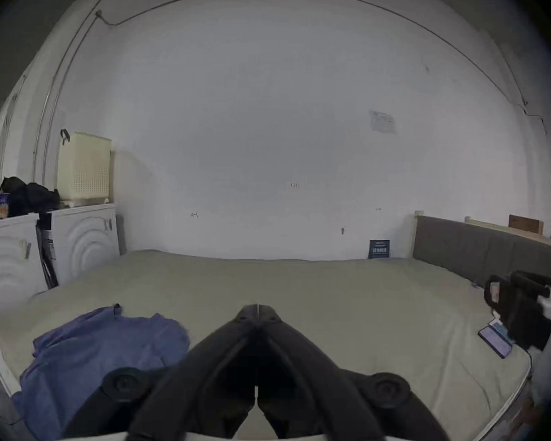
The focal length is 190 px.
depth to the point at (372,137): 1.154 m
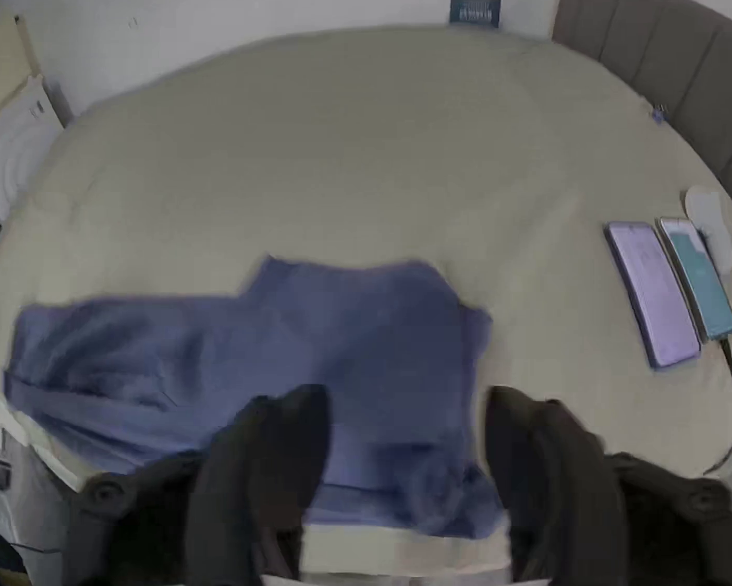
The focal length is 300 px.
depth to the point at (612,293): 0.213 m
